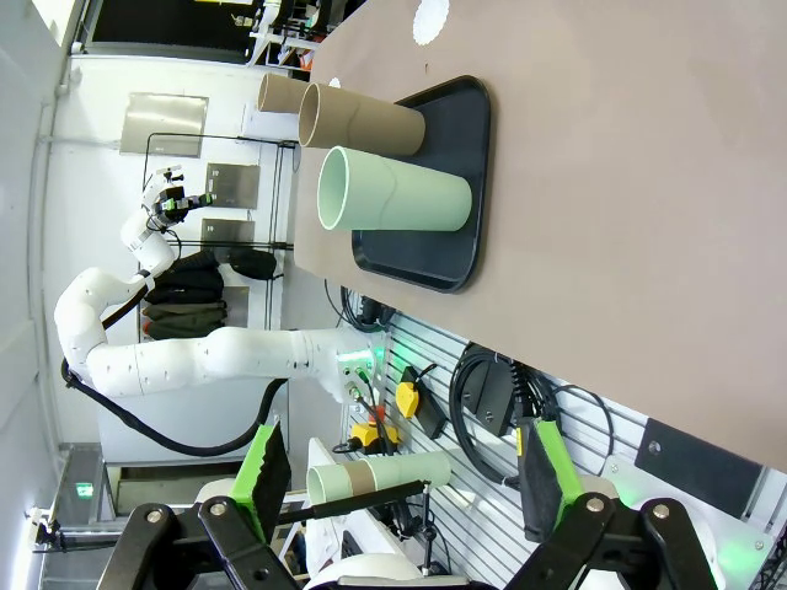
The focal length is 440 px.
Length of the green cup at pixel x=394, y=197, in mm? It comes to about 177 millimetres.
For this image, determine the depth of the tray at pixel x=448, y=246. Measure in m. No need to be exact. It's about 0.54 metres away.
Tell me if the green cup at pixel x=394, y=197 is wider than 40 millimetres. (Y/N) Y
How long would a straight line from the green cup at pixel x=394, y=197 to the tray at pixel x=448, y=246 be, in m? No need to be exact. Straight line: 0.12 metres.
